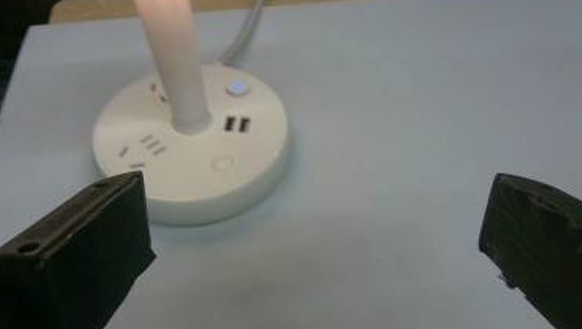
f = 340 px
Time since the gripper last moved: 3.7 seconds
Operator: Now determine: point x=247, y=109 or point x=195, y=258, which is farther from the camera? Return JSON.
Robot: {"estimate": "point x=247, y=109"}
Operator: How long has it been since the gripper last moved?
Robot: 3.7 seconds
Operator: Out of point x=58, y=172 and point x=475, y=309, which one is the farther away? Return JSON.
Robot: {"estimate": "point x=58, y=172"}
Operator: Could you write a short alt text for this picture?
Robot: A round white base with power outlets and USB ports sits on a pale surface between two dark gripper fingers.
Operator: Which is the more faraway one, point x=55, y=130 or point x=459, y=244? Return JSON.
Robot: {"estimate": "point x=55, y=130"}
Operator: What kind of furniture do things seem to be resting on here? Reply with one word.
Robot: Table
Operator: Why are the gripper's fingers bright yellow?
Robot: They aren't yellow; they're black.
